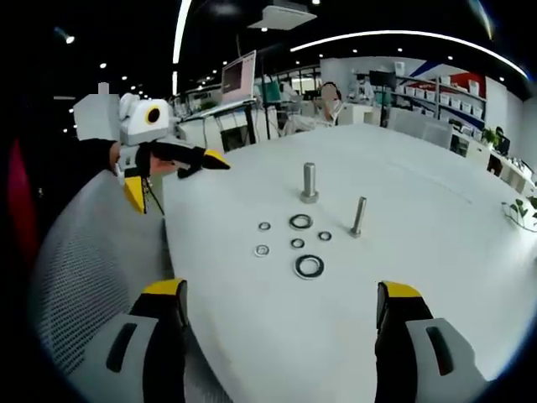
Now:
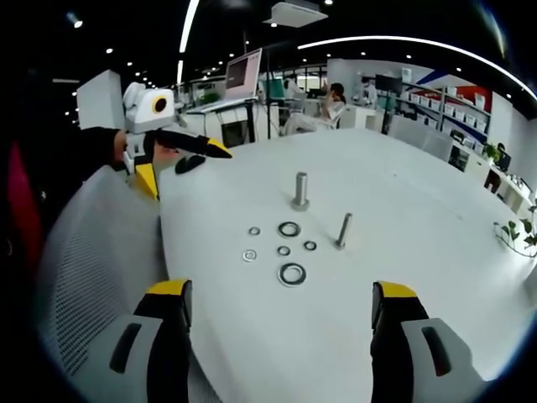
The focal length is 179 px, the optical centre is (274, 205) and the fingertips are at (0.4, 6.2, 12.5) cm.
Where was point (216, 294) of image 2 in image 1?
[227, 292]
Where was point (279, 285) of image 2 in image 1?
[296, 278]
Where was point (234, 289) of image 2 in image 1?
[247, 286]
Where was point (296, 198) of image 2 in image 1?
[305, 190]
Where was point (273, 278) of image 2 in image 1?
[289, 271]
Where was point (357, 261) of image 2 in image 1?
[374, 248]
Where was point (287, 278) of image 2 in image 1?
[304, 270]
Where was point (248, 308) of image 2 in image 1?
[264, 305]
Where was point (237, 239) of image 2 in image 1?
[246, 236]
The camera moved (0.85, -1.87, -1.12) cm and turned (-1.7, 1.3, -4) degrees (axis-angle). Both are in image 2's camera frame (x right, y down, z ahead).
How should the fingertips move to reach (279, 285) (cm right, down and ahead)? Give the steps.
Match in image 1: (296, 278)
Lens distortion: too large to triangulate
Estimated depth: about 20.0 cm
Right of the camera: about 0.6 cm
Down from the camera: about 9.7 cm
Offset = (right, down, depth) - fingertips = (0.6, 9.7, 20.0) - (0.4, 6.2, 12.5) = (0.2, 3.5, 7.5) cm
Is that point where the fingertips would close? no
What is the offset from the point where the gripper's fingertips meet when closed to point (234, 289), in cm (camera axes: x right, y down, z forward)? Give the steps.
Match in image 1: (247, 286)
Lens distortion: too large to triangulate
Estimated depth: about 19.6 cm
Right of the camera: about -4.9 cm
Down from the camera: about 10.2 cm
Offset = (right, down, depth) - fingertips = (-4.9, 10.2, 19.6) - (0.4, 6.2, 12.5) = (-5.3, 4.0, 7.1) cm
Is that point where the fingertips would close? no
